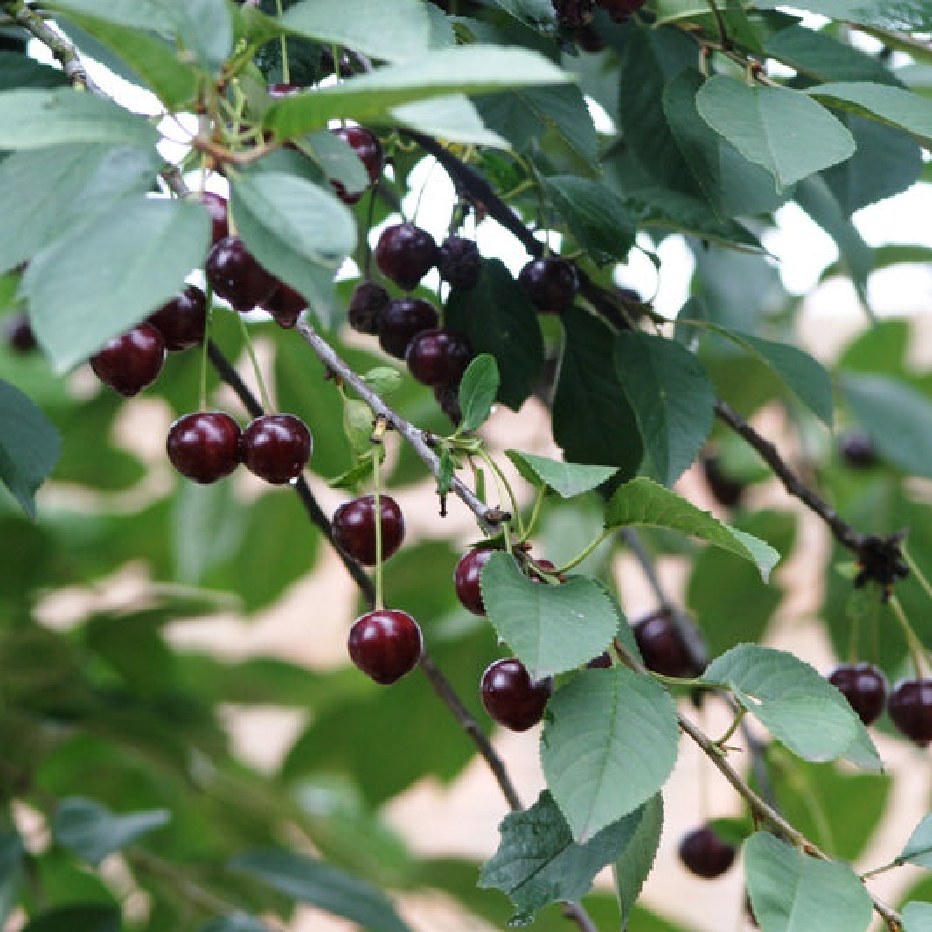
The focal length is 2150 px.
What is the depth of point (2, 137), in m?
0.423
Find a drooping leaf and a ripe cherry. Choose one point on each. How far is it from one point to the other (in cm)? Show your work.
Drooping leaf: at (607, 745), depth ~ 49.2 cm
Ripe cherry: at (385, 644), depth ~ 54.1 cm
Offset across the image ~ 5.6 cm
Depth offset = 54.1 - 49.2 = 4.9 cm
Straight-line distance = sqrt(offset across the image**2 + depth offset**2) = sqrt(5.6**2 + 4.9**2) = 7.4 cm
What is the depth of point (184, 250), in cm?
42.9
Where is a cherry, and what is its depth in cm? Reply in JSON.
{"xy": [364, 154], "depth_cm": 56.7}
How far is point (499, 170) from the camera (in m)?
0.689
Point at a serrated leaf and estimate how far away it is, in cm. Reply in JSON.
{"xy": [112, 273], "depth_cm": 42.1}
